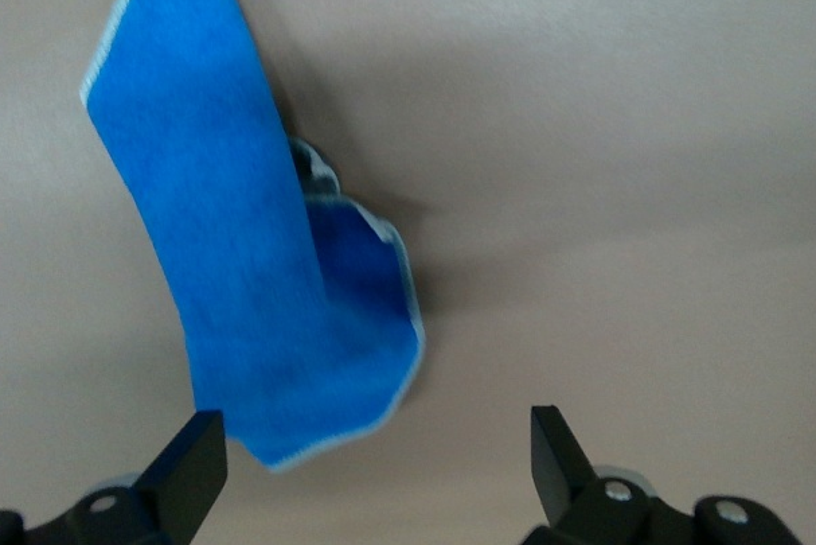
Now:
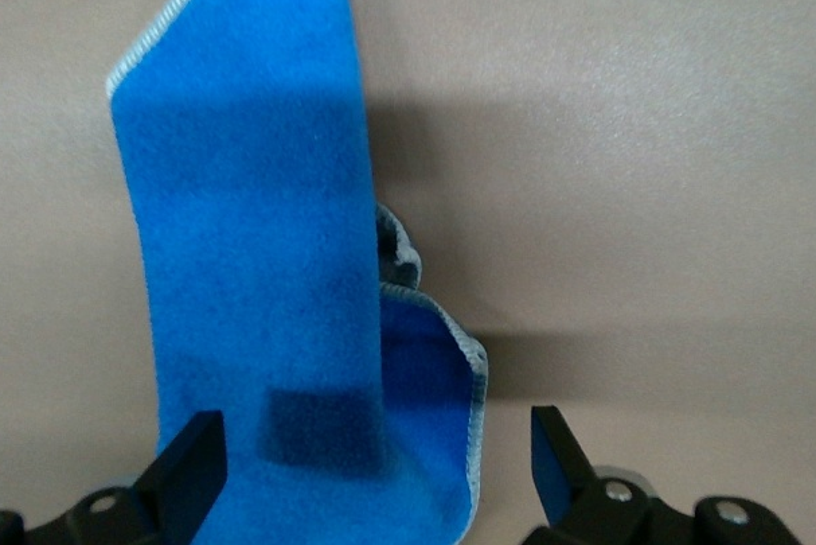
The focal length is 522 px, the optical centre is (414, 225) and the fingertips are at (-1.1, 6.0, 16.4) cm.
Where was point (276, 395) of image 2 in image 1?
[248, 280]
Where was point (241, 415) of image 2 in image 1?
[229, 301]
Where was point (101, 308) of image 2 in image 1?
[122, 260]
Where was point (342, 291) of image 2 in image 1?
[273, 202]
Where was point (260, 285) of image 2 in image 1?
[220, 212]
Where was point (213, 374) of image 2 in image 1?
[208, 284]
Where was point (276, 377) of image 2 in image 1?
[245, 269]
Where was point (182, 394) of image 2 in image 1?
[192, 302]
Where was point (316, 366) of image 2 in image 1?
[268, 255]
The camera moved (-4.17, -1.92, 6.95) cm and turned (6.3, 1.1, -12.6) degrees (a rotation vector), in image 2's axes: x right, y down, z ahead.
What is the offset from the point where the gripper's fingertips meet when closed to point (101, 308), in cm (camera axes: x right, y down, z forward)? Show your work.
Same point in image 1: (122, 260)
Lens distortion: small
Without the rotation = (122, 260) rotated by (-6.3, -1.1, 12.6) degrees = (100, 251)
Parallax in y = 251 - 308 = -57 px
Pixels from centre = 251 - 225 = 26 px
Depth = (focal length * move down - pixels from centre * move ahead) / parallax = (522 * (-1.92) - 26 * 6.95) / (-57) = (-1002.24 - 180.7) / (-57) = -1182.94 / (-57) = 20.8 cm
Right of the camera ~ -12.7 cm
Down from the camera ~ 3.3 cm
Offset = (right, down, depth) - fingertips = (-12.7, 3.3, 20.8) - (-1.1, 6.0, 16.4) = (-11.6, -2.7, 4.4) cm
If I closed now, would that point be between the fingertips? no
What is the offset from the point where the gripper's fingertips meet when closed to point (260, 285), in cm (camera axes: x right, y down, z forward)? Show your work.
Same point in image 1: (220, 212)
Lens distortion: small
Without the rotation = (220, 212) rotated by (-6.3, -1.1, 12.6) degrees = (210, 226)
Parallax in y = 226 - 285 = -59 px
Pixels from centre = 226 - 225 = 1 px
Depth = (focal length * move down - pixels from centre * move ahead) / parallax = (522 * (-1.92) - 1 * 6.95) / (-59) = (-1002.24 - 6.95) / (-59) = -1009.19 / (-59) = 17.1 cm
Right of the camera = (x - centre x) * depth / focal length = (260 - 414) * 17.1 / 522 = -5.0 cm
Down from the camera = (y - centre y) * depth / focal length = (285 - 225) * 17.1 / 522 = 2.0 cm
Offset = (right, down, depth) - fingertips = (-5.0, 2.0, 17.1) - (-1.1, 6.0, 16.4) = (-3.9, -4.0, 0.7) cm
If I closed now, would that point be between the fingertips? no
